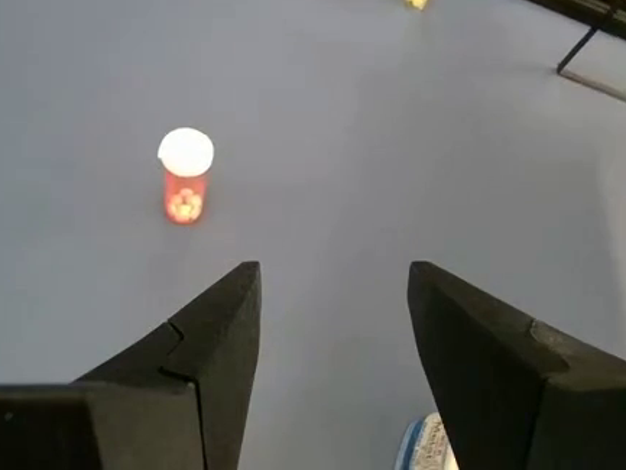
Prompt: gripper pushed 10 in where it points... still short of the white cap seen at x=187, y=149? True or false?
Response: False.

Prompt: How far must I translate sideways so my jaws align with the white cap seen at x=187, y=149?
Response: 7 cm to the left.

